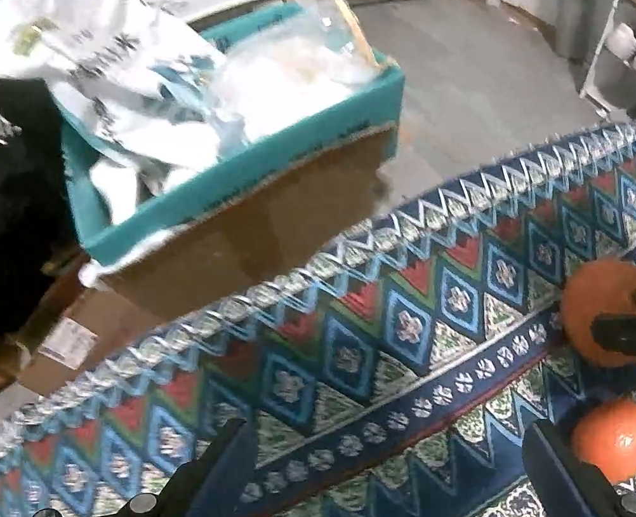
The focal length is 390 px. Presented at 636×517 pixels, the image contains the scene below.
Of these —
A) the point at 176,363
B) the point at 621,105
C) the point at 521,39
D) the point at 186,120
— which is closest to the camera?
the point at 176,363

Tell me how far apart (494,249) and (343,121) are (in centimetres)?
21.0

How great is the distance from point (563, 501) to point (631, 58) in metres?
1.134

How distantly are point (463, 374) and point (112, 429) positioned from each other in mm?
202

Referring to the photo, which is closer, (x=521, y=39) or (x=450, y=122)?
(x=450, y=122)

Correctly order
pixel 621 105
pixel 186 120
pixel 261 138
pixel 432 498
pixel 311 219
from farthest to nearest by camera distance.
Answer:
pixel 621 105
pixel 311 219
pixel 186 120
pixel 261 138
pixel 432 498

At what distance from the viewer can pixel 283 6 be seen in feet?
1.592

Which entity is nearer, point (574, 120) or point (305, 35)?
point (305, 35)

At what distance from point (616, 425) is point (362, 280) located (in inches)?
6.05

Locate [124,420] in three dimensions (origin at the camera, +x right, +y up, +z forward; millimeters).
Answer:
(-113, -84, 186)

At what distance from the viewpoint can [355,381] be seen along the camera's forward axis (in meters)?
0.194

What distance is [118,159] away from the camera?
37.3 centimetres

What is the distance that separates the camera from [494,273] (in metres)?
0.218

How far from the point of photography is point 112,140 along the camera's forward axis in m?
0.347

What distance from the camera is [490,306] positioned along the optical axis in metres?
0.211

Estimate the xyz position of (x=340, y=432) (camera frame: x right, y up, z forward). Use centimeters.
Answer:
(1.0, -8.9, 18.6)

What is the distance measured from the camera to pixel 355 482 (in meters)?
0.173

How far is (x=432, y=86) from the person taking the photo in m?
0.955

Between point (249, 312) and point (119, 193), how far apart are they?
0.886ft

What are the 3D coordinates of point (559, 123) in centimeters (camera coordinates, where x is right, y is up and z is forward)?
(60.8, 38.4, 84.0)

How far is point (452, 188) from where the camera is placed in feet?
0.769

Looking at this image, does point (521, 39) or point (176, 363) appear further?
point (521, 39)

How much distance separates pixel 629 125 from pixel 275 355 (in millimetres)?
351
